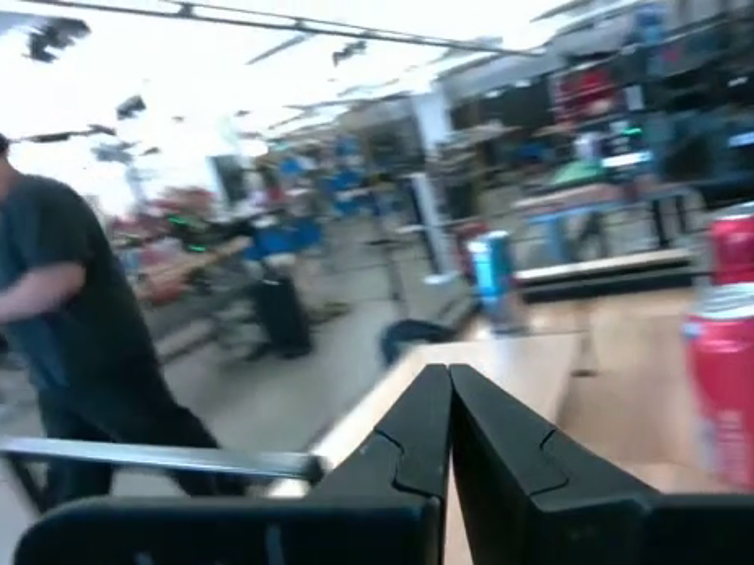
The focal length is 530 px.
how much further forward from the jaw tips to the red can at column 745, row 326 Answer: 174 mm.
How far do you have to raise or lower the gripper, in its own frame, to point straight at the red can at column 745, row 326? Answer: Down 59 mm.
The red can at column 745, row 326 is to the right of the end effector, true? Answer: Yes.
